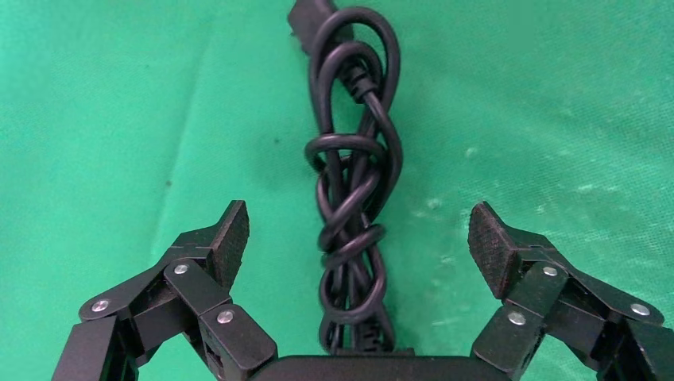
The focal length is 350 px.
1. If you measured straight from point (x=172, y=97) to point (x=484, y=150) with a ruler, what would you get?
about 16.8 cm
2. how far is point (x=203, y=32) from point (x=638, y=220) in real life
about 23.3 cm
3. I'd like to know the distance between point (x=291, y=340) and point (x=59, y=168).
about 17.9 cm
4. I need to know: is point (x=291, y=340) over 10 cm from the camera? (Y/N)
Y
